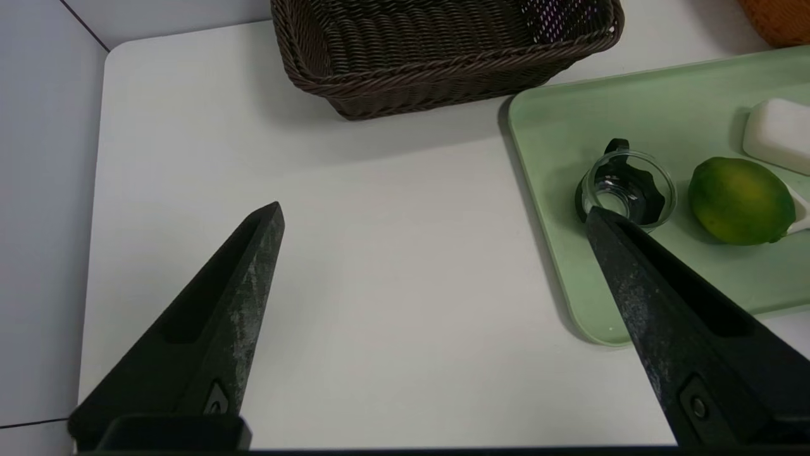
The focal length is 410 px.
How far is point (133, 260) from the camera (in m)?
0.38
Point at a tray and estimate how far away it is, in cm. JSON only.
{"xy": [676, 108], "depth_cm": 43.3}
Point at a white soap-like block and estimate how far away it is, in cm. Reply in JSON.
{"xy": [777, 128], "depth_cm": 39.3}
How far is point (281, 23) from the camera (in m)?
0.35
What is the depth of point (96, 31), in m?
0.46
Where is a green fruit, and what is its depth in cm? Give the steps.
Location: (741, 201)
Edge pixels: (742, 159), (742, 244)
Size in the image = 244 - 159 = 85 px
Actual size: about 7.4 cm
Distance from the camera = focal length * actual size / size in the image = 410 * 7.4 / 85 = 35.7 cm
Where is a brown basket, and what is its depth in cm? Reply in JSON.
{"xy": [389, 56], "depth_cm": 44.7}
